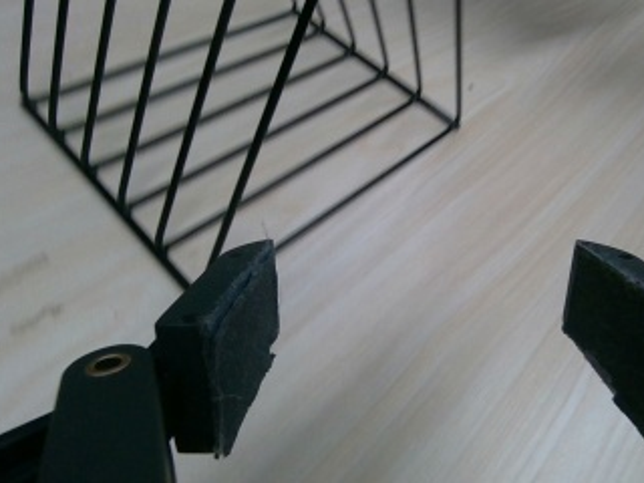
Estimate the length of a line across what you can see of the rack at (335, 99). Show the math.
True size ≈ 20.7 cm
Opposite edges: (57, 143), (433, 143)
Size in pixels = 433 − 57 = 376 px
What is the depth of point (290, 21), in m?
0.326
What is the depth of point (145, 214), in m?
0.212
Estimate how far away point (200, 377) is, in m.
0.065
